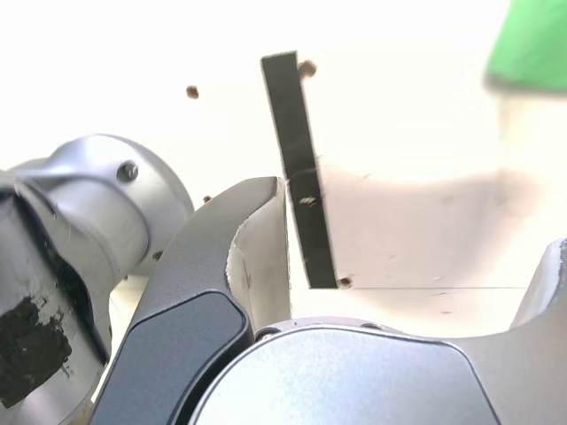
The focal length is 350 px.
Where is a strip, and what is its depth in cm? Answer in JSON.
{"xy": [299, 167], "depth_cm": 19.6}
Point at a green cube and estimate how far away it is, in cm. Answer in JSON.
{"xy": [532, 44], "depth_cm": 14.6}
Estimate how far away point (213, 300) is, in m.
0.071
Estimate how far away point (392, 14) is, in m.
0.151
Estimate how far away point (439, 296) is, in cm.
22.0
